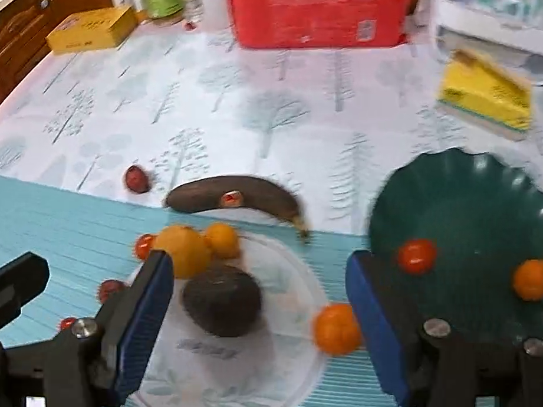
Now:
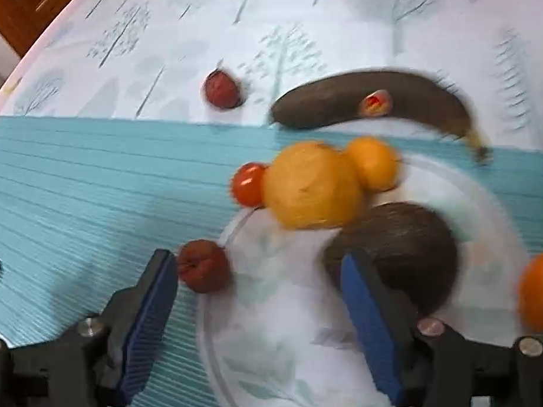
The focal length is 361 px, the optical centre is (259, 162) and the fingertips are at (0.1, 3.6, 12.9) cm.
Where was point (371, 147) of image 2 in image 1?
[222, 228]
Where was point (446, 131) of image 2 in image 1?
[281, 219]
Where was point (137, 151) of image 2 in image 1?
[76, 216]
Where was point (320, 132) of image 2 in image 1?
[195, 215]
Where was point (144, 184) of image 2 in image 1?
[79, 240]
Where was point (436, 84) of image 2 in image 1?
[279, 186]
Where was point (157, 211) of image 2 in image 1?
[87, 259]
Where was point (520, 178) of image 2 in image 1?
[333, 253]
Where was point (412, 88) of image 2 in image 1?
[258, 190]
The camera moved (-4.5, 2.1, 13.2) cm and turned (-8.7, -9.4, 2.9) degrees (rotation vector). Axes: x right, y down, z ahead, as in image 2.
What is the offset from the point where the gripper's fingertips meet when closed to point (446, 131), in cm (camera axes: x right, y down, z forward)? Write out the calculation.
Match in image 1: (281, 219)
Lens distortion: too large to triangulate
Depth by eye ≈ 21.8 cm
Right of the camera ≈ 12.5 cm
Down from the camera ≈ -2.1 cm
Offset = (right, down, depth) − fingertips = (12.5, -2.1, 21.8) − (0.1, 3.6, 12.9) = (12.4, -5.7, 8.9) cm
Between the fingers? no
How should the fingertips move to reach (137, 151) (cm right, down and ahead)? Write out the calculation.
Match in image 1: (76, 216)
Lens distortion: too large to triangulate
Depth by eye ≈ 28.9 cm
Right of the camera ≈ -10.2 cm
Down from the camera ≈ -0.9 cm
Offset = (right, down, depth) − fingertips = (-10.2, -0.9, 28.9) − (0.1, 3.6, 12.9) = (-10.3, -4.5, 16.0) cm
Between the fingers? no
